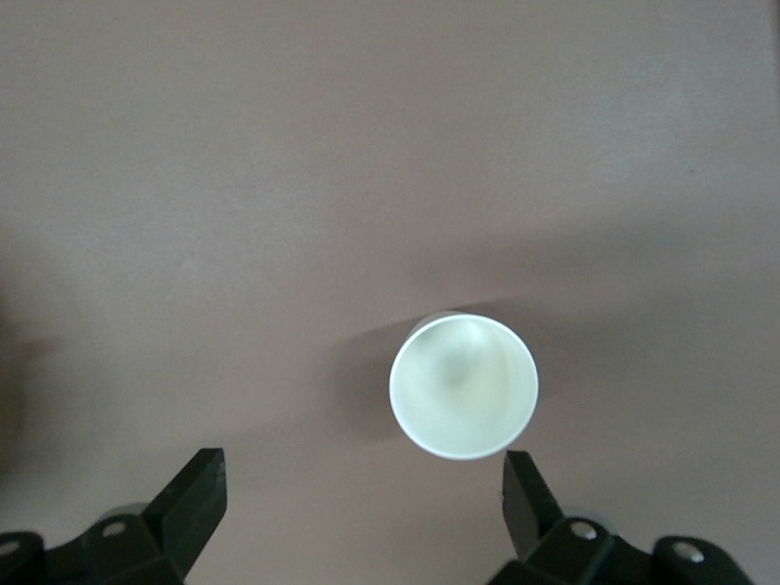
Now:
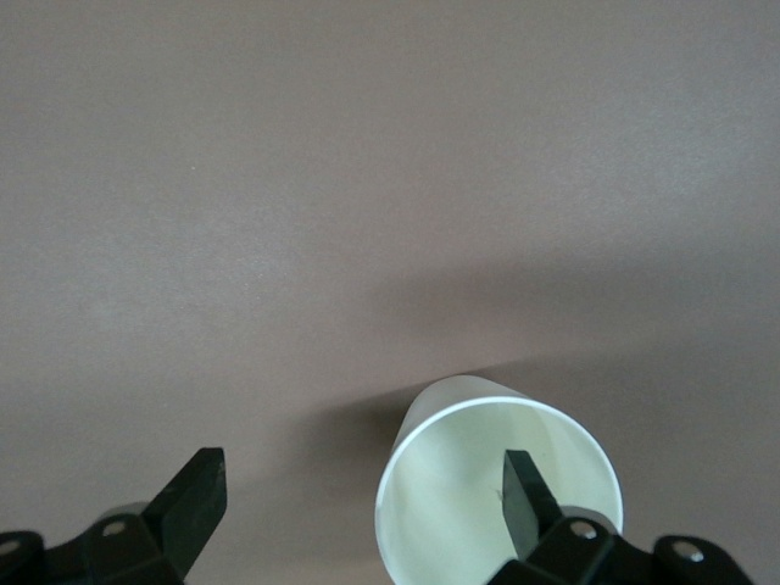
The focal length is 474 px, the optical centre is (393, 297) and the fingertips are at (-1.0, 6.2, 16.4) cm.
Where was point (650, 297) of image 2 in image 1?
[582, 257]
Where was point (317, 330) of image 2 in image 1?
[344, 279]
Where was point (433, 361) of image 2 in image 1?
[426, 301]
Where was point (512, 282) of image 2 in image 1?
[483, 245]
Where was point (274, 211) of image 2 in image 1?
[313, 193]
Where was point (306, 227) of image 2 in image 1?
[337, 205]
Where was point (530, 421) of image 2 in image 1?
[493, 340]
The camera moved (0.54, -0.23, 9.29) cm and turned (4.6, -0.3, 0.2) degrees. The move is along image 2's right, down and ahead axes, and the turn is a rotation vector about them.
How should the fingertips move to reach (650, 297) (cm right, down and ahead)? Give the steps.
Same point in image 1: (582, 257)
Lens distortion: small
Without the rotation = (582, 257) rotated by (-4.6, 0.3, -0.2) degrees = (584, 294)
Parallax in x = 584 − 650 = -66 px
Pixels from centre = 584 − 393 = 191 px
Depth = (focal length × move right − pixels from centre × move ahead) ÷ parallax = (474 × 0.54 − 191 × 9.29) ÷ (-66) = (255.96 − 1774.39) ÷ (-66) = -1518.43 ÷ (-66) = 23.0 cm
Right of the camera = (x − centre x) × depth ÷ focal length = (650 − 393) × 23.0 ÷ 474 = 12.5 cm
Down from the camera = (y − centre y) × depth ÷ focal length = (297 − 297) × 23.0 ÷ 474 = 0.0 cm
Offset = (right, down, depth) − fingertips = (12.5, 0.0, 23.0) − (-1.0, 6.2, 16.4) = (13.5, -6.2, 6.6) cm
Between the fingers? no
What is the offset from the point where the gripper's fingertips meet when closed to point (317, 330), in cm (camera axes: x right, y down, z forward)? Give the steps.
Same point in image 1: (344, 279)
Lens distortion: small
Without the rotation = (344, 279) rotated by (-4.6, 0.3, -0.2) degrees = (347, 317)
Parallax in x = 347 − 317 = 30 px
Pixels from centre = 347 − 393 = -46 px
Depth = (focal length × move right − pixels from centre × move ahead) ÷ parallax = (474 × 0.54 − (-46) × 9.29) ÷ 30 = (255.96 − (-427.34)) ÷ 30 = 683.3 ÷ 30 = 22.8 cm
Right of the camera = (x − centre x) × depth ÷ focal length = (317 − 393) × 22.8 ÷ 474 = -3.7 cm
Down from the camera = (y − centre y) × depth ÷ focal length = (330 − 297) × 22.8 ÷ 474 = 1.6 cm
Offset = (right, down, depth) − fingertips = (-3.7, 1.6, 22.8) − (-1.0, 6.2, 16.4) = (-2.7, -4.6, 6.4) cm
Between the fingers? no
